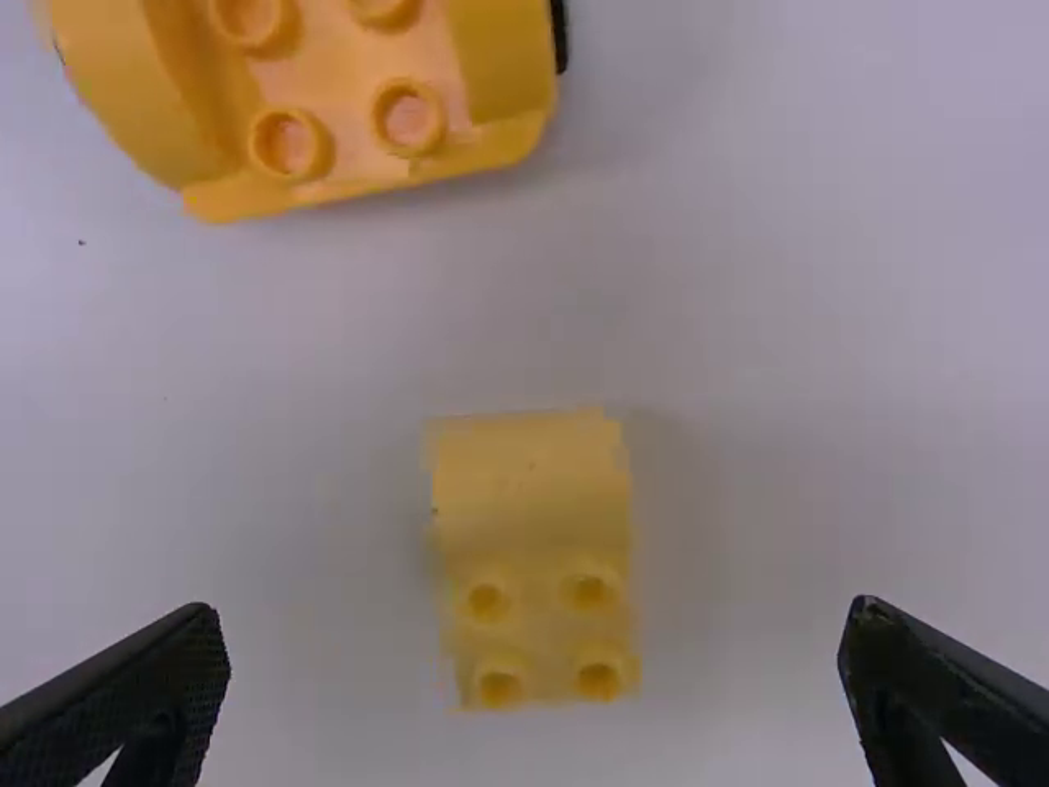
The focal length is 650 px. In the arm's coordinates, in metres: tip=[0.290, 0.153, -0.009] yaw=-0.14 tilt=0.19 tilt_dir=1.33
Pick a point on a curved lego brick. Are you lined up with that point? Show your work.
Curved lego brick: pixel (533, 468)
Spot straight below the gripper: (530, 603)
Error right in the picture ≈ 0.001 m
Error up in the picture ≈ 0.022 m
Picture right, in the arm's axes = (cos(yaw), sin(yaw)) = (cos(-0.14), sin(-0.14)) = (0.990, -0.140)
Picture up, in the arm's axes = (-sin(yaw), cos(yaw)) = (0.140, 0.990)
Move = error right · picture right + error up · picture up = 0.001 · (0.990, -0.140) + 0.022 · (0.140, 0.990) = (0.004, 0.022) m
Target = tip + move = (0.290, 0.153) + (0.004, 0.022) = (0.294, 0.175) m
Distance to move = √(0.004² + 0.022²) = 0.022 m
Lined up (within 0.02 m)? 0.022 ≥ 0.02, so no
